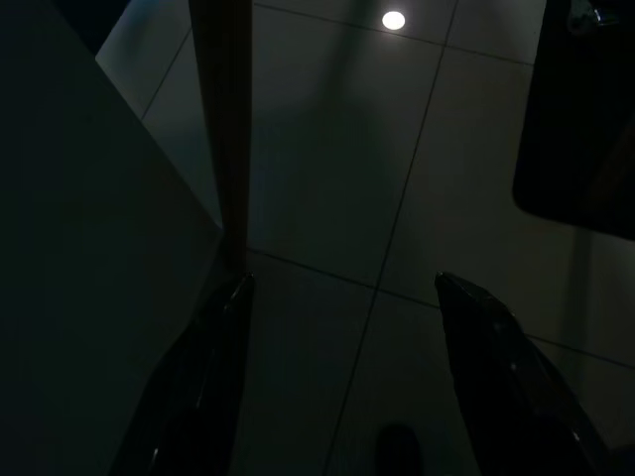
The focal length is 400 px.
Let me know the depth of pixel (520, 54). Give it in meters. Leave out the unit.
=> 0.860
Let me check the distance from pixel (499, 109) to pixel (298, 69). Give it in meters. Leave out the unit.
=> 0.436
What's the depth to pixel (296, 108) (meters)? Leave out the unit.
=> 0.833
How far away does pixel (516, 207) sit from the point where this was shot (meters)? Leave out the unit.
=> 0.764
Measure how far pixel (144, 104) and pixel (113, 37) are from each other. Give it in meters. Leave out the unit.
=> 0.205
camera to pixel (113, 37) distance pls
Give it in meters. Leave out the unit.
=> 0.886
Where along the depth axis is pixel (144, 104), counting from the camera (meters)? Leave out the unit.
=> 0.833
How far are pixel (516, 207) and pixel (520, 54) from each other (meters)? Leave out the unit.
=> 0.364
